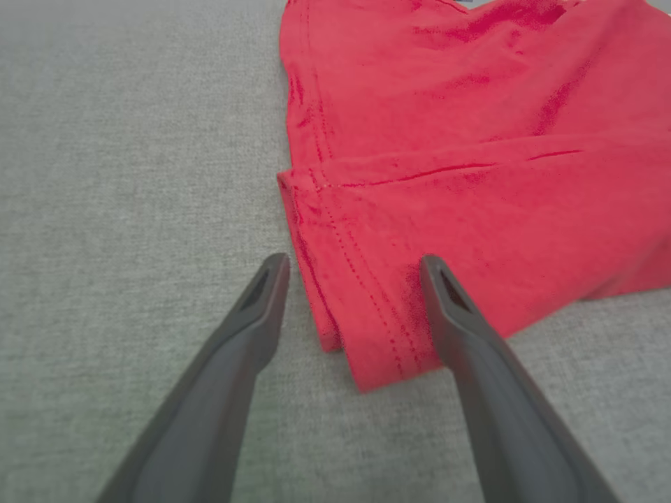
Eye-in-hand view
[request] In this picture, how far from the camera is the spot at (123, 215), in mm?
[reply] Around 130 mm
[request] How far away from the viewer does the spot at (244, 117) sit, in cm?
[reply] Around 16 cm
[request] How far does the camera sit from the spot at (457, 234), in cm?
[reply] Around 12 cm
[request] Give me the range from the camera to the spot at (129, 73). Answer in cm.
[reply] Around 18 cm
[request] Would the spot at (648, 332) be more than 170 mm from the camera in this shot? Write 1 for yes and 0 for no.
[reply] 0
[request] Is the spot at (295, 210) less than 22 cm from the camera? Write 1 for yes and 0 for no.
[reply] 1
